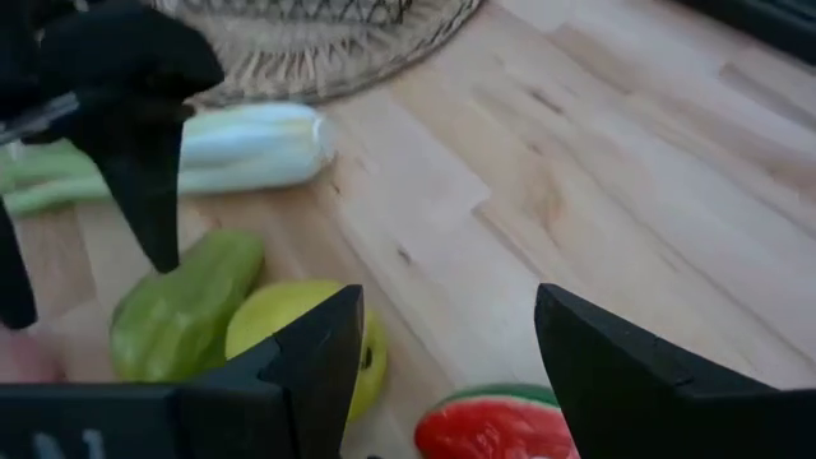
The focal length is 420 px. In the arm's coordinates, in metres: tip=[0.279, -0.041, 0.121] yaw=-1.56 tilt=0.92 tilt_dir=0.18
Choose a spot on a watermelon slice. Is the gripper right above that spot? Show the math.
Watermelon slice: at (497, 421)
Going straight down, the gripper lands at: (484, 381)
Offset right in the image ≈ 0.005 m
Offset up in the image ≈ -0.018 m
Image right, in the arm's axes = (cos(yaw), sin(yaw)) = (cos(-1.56), sin(-1.56)) = (0.011, -1.000)
Image up, in the arm's axes = (-sin(yaw), cos(yaw)) = (1.000, 0.011)
Move = offset right × image right + offset up × image up = 0.005 × (0.011, -1.000) + (-0.018) × (1.000, 0.011) = (-0.018, -0.005) m
Target = tip + move = (0.279, -0.041) + (-0.018, -0.005) = (0.261, -0.046) m
Length of the move = √((-0.018)² + (-0.005)²) = 0.019 m
Lined up (within 0.02 m)? 0.019 < 0.02, so yes
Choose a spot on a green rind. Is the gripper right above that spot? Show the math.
Green rind: at (525, 393)
Going straight down, the gripper lands at: (484, 381)
Offset right in the image ≈ 0.018 m
Offset up in the image ≈ -0.007 m
Image right, in the arm's axes = (cos(yaw), sin(yaw)) = (cos(-1.56), sin(-1.56)) = (0.011, -1.000)
Image up, in the arm's axes = (-sin(yaw), cos(yaw)) = (1.000, 0.011)
Move = offset right × image right + offset up × image up = 0.018 × (0.011, -1.000) + (-0.007) × (1.000, 0.011) = (-0.007, -0.018) m
Target = tip + move = (0.279, -0.041) + (-0.007, -0.018) = (0.272, -0.059) m
Length of the move = √((-0.007)² + (-0.018)²) = 0.019 m
Lined up (within 0.02 m)? 0.019 < 0.02, so yes
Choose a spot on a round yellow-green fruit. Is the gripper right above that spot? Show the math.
Round yellow-green fruit: at (284, 300)
Going straight down, the gripper lands at: (484, 381)
Offset right in the image ≈ -0.088 m
Offset up in the image ≈ 0.032 m
Image right, in the arm's axes = (cos(yaw), sin(yaw)) = (cos(-1.56), sin(-1.56)) = (0.011, -1.000)
Image up, in the arm's axes = (-sin(yaw), cos(yaw)) = (1.000, 0.011)
Move = offset right × image right + offset up × image up = -0.088 × (0.011, -1.000) + 0.032 × (1.000, 0.011) = (0.031, 0.088) m
Target = tip + move = (0.279, -0.041) + (0.031, 0.088) = (0.310, 0.047) m
Length of the move = √(0.031² + 0.088²) = 0.093 m
Lined up (within 0.02 m)? 0.093 ≥ 0.02, so no
